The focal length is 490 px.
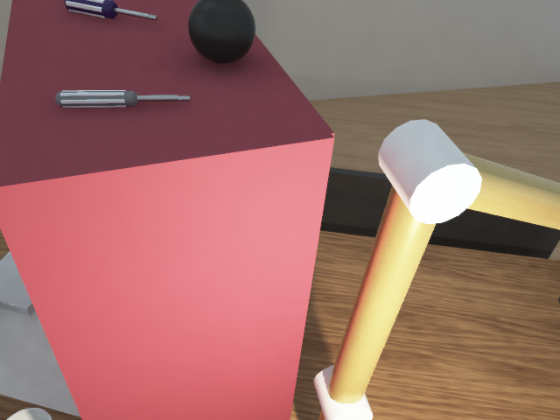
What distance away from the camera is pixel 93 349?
1.545 ft

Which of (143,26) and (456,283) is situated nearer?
(143,26)

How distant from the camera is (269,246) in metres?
0.46

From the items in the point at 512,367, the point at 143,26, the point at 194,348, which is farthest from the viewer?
the point at 512,367

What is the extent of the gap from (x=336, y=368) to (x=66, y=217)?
35.8 centimetres

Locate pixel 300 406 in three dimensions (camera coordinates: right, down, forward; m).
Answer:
(0.035, 0.331, 0.821)

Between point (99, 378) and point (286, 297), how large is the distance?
211mm

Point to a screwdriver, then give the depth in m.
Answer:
(102, 9), 0.559 m

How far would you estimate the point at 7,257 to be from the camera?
1001 mm

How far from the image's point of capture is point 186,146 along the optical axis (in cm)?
38.2

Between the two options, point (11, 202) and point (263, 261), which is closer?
point (11, 202)

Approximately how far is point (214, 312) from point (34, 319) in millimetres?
585

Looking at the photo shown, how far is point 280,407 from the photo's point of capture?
688 millimetres

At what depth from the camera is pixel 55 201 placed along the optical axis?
35.3 centimetres

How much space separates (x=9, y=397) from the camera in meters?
0.80

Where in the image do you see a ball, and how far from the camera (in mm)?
(221,30), 453 mm

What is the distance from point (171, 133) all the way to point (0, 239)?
0.86 metres

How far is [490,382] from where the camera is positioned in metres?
0.88

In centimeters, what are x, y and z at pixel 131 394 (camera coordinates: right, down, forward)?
(-16.5, 20.5, 54.1)
